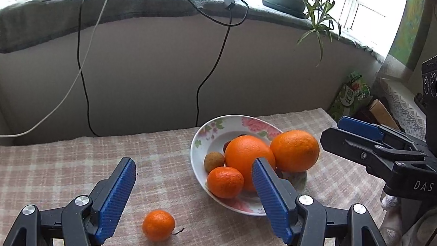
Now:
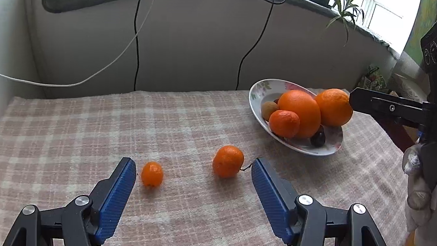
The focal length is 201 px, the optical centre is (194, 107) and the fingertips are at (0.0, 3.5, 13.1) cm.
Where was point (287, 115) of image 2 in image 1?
[225, 177]
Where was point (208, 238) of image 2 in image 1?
out of view
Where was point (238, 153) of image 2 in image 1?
[166, 220]
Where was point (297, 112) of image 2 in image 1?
[242, 169]
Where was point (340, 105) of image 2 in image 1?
[300, 153]
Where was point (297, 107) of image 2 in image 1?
[244, 160]
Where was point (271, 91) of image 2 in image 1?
[224, 130]
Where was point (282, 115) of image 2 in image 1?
[220, 178]
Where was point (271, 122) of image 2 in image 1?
[208, 182]
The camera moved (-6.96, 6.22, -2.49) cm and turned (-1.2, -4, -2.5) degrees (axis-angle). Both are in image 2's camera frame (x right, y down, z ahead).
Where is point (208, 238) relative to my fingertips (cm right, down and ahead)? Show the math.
Match in image 1: out of view, so can't triangulate
Depth by eye ≈ 16.4 cm
Right of the camera ≈ 1.4 cm
Down from the camera ≈ 12.6 cm
From the fingertips = (right, down, depth) - fingertips = (1.4, 12.6, 16.4) - (0.0, 3.5, 13.1) = (1.4, 9.1, 3.3) cm
Would the fingertips close on that exact spot? no
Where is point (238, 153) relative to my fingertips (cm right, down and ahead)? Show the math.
Match in image 1: (166, 220)
Lens distortion: too large to triangulate
Depth by eye ≈ 21.0 cm
Right of the camera ≈ 4.8 cm
Down from the camera ≈ 5.0 cm
From the fingertips = (right, down, depth) - fingertips = (4.8, 5.0, 21.0) - (0.0, 3.5, 13.1) = (4.8, 1.5, 7.9) cm
Would the fingertips close on that exact spot? no
